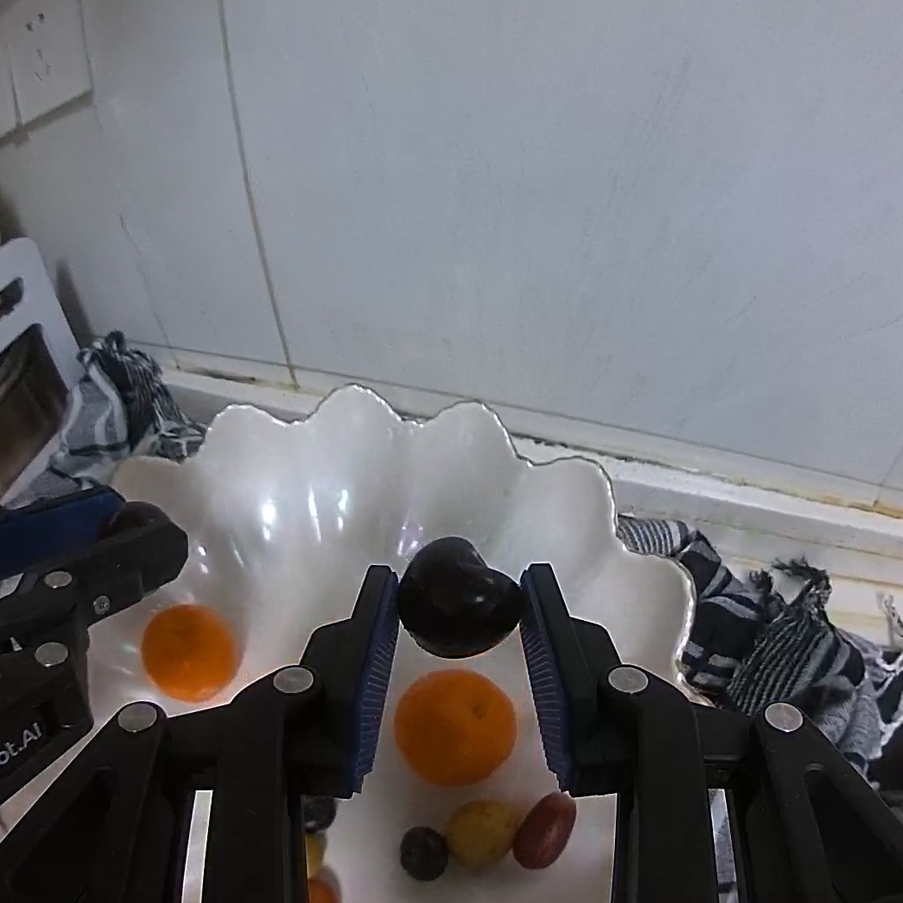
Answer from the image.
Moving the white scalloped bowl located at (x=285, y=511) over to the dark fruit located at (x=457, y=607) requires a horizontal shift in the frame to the right.
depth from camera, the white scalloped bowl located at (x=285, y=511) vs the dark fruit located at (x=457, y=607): farther
